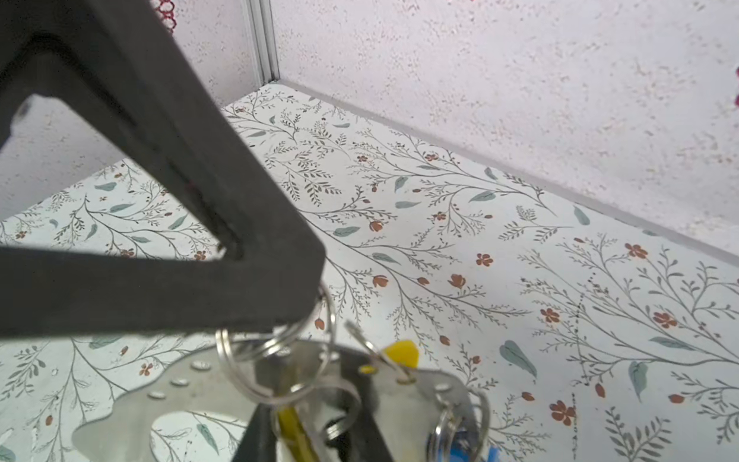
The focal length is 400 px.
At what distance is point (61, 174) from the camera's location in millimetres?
558

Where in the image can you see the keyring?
[129,425]

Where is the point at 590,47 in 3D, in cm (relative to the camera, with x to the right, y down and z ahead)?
(22.7, -18.2, 44.1)

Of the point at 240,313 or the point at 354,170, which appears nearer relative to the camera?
the point at 240,313

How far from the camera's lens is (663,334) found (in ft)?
1.233

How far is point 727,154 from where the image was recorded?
0.426 m

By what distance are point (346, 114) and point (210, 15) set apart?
29.7 centimetres

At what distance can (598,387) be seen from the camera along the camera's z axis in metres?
0.343

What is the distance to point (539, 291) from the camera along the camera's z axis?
1.323 feet

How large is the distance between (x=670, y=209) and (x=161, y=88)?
550mm

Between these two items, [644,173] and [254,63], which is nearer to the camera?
[644,173]

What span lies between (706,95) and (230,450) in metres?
0.508

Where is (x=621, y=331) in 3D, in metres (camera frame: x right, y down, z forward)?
(0.207, 0.076, 0.377)

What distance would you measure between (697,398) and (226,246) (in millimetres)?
391

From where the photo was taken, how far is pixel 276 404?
0.277 feet

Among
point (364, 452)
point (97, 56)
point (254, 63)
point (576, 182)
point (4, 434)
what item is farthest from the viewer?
point (254, 63)

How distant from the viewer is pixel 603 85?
1.488 feet

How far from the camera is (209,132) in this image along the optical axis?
0.062 m
